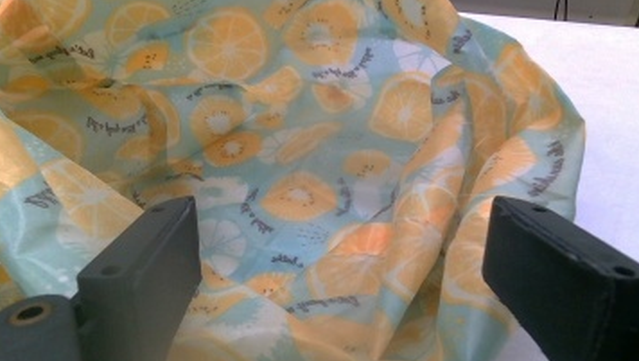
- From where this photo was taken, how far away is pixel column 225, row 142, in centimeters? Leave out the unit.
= 24.6
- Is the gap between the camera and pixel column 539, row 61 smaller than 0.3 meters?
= no
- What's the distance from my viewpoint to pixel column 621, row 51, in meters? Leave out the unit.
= 0.354
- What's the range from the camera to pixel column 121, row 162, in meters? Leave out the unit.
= 0.214
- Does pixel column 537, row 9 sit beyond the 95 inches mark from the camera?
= no
